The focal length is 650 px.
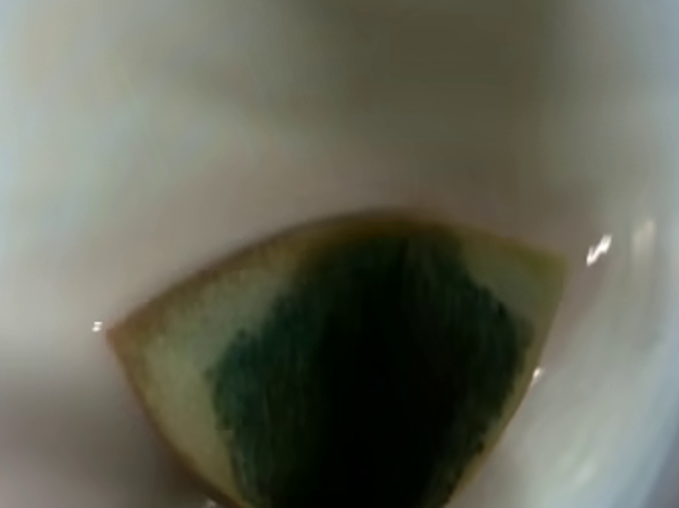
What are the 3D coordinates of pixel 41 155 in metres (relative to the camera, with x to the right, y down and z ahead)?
(-0.032, -0.010, 0.071)

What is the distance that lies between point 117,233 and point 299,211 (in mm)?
23

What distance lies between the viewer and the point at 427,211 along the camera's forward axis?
3.61 inches

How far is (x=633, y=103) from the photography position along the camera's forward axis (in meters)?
0.101

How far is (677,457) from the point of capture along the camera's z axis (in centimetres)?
12.9

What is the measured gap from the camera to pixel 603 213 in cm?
10.6

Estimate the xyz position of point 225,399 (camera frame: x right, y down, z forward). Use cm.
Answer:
(-1.5, 1.9, 8.5)

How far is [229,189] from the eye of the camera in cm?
8.2

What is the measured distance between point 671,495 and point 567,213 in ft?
0.238

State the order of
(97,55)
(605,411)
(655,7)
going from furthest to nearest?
(605,411) → (655,7) → (97,55)

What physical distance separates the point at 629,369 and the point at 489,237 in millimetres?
44

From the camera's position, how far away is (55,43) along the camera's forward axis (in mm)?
68

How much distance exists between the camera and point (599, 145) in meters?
0.101

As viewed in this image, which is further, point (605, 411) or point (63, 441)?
point (605, 411)

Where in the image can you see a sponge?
(353, 369)

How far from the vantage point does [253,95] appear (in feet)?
0.259

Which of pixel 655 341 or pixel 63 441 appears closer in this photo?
pixel 63 441
